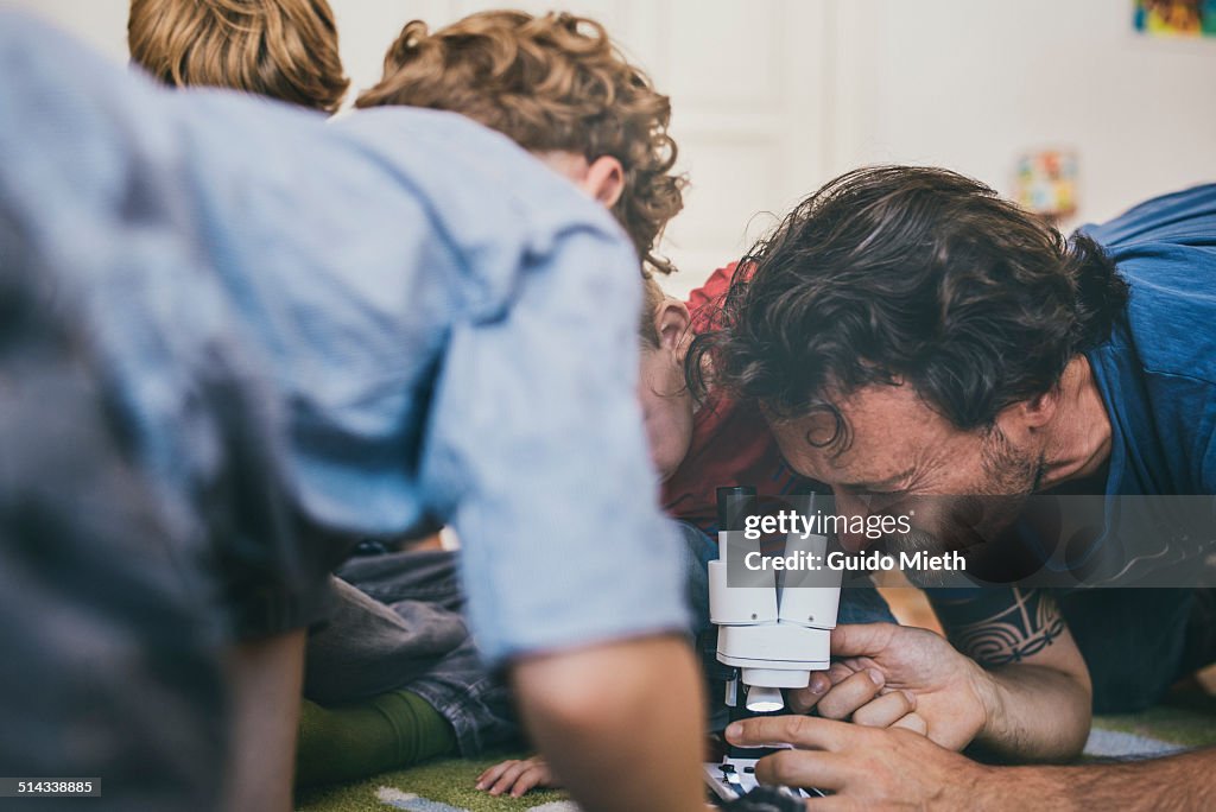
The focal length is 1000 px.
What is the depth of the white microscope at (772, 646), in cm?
71.6
